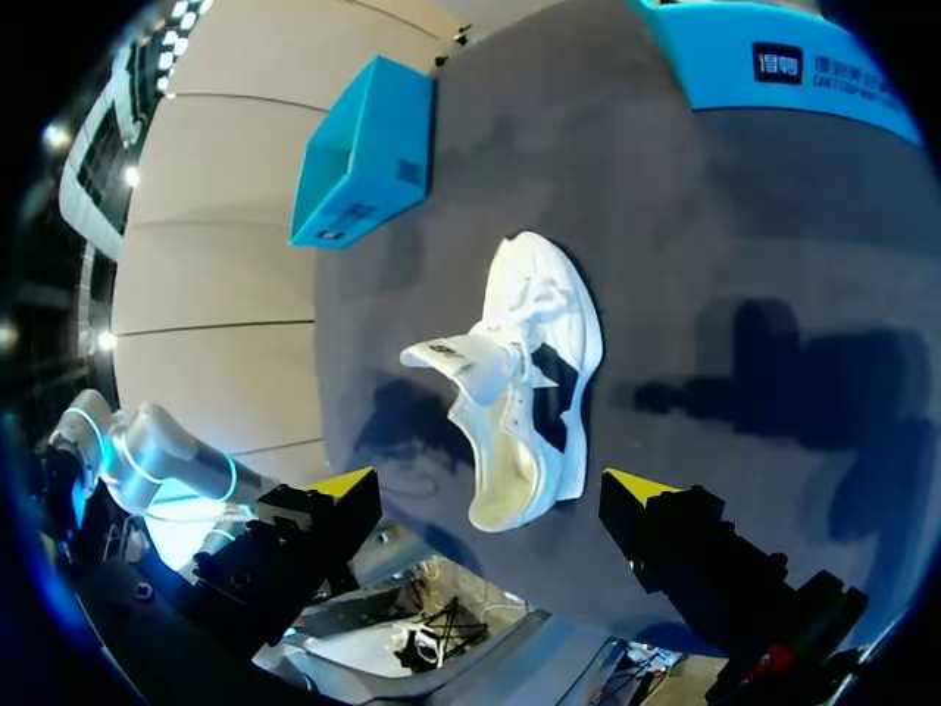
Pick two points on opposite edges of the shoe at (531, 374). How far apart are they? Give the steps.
Actual size ≈ 15.5 cm
Endpoints: (448, 411), (602, 344)
Size in pixels = √((602 − 448)² + (411 − 344)²) = 168 px
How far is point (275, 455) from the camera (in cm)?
155.4
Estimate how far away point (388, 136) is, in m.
0.373
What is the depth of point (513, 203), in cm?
34.1
